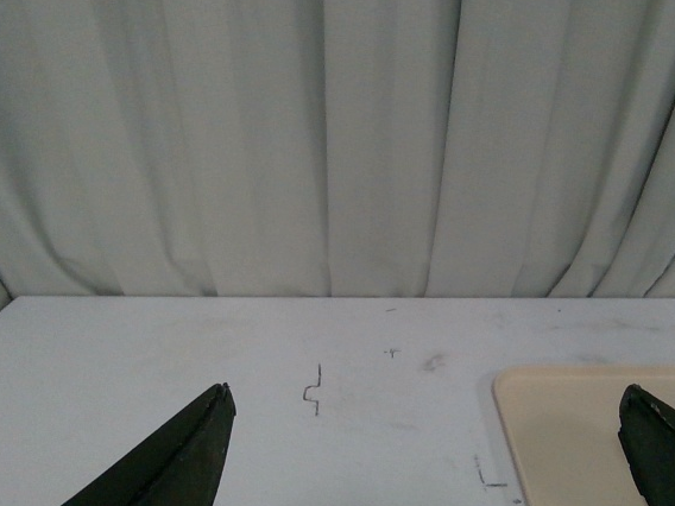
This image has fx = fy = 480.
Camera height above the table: 31.9 centimetres
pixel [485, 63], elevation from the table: 28.3 centimetres
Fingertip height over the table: 25.0 centimetres
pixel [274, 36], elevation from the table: 30.2 centimetres
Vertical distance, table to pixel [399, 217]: 12.5 centimetres
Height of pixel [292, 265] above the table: 5.9 centimetres
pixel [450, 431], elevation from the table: 0.0 centimetres
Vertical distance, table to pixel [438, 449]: 0.0 centimetres
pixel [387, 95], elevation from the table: 25.3 centimetres
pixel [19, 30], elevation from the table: 30.4 centimetres
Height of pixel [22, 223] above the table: 11.2 centimetres
